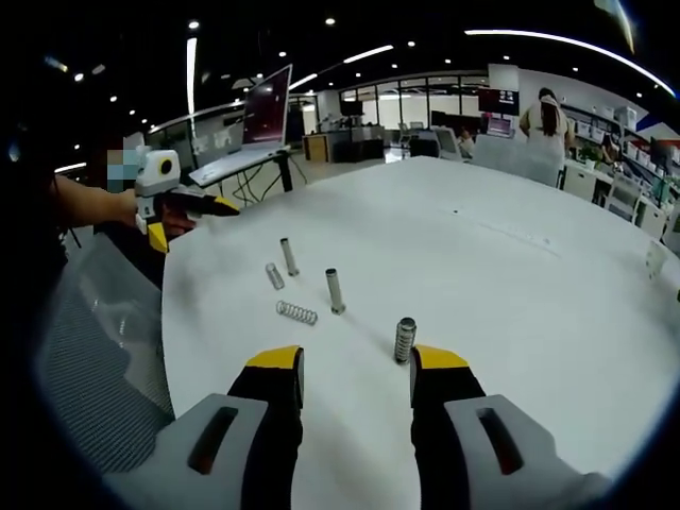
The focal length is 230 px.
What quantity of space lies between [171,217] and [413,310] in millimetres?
379

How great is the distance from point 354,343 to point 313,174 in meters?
4.483

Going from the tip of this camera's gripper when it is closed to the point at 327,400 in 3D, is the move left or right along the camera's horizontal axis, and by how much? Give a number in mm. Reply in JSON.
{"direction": "left", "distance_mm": 23}

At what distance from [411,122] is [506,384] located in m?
6.534

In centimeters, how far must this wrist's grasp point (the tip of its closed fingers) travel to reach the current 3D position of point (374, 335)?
10.1

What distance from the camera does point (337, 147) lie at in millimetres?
4986

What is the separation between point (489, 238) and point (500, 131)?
3.545m

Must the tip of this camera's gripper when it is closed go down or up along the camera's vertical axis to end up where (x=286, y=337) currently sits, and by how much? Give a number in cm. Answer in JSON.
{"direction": "down", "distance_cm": 3.2}

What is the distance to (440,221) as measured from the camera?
424mm

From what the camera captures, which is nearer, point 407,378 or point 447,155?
point 407,378

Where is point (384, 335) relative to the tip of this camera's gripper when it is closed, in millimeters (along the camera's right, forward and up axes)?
(31, 93, -25)

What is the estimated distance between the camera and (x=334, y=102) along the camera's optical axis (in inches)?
218.89

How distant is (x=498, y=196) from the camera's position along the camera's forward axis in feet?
1.763

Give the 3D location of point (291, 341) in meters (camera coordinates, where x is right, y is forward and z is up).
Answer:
(-0.062, 0.221, -0.097)

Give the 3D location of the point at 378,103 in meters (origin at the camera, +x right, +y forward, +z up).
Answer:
(0.835, 5.421, 4.201)

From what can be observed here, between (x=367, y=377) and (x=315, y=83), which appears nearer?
(x=367, y=377)

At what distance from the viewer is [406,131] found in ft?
17.410

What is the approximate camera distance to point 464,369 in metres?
0.074

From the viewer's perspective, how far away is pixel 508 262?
11.34 inches

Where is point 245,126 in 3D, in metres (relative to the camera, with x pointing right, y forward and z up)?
(-0.388, 0.689, 0.464)

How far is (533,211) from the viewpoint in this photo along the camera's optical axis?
438mm

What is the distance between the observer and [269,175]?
3969mm

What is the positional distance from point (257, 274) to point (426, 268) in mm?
253

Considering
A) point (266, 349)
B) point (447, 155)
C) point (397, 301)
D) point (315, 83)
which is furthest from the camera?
point (315, 83)

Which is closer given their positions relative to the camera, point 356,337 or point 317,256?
point 356,337

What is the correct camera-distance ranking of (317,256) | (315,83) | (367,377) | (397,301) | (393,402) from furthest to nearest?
(315,83) > (317,256) > (397,301) > (367,377) > (393,402)

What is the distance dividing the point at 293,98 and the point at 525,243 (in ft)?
21.787
